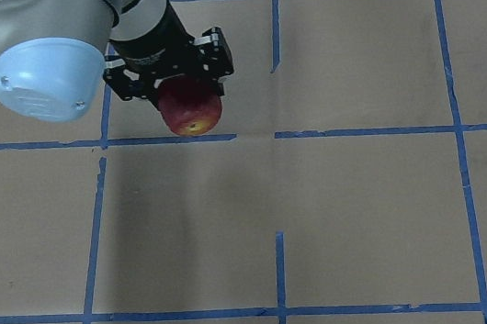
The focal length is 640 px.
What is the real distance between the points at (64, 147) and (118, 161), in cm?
8.5
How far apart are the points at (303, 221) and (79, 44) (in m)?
0.433
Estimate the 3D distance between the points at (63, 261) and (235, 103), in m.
0.315
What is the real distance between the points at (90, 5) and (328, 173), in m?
0.447
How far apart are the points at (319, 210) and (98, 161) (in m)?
0.310
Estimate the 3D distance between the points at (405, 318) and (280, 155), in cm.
26.6
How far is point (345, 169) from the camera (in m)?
0.860
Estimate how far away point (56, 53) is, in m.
0.475
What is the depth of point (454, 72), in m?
0.908
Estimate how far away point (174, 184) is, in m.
0.864
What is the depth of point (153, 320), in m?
0.790
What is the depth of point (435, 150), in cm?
86.3
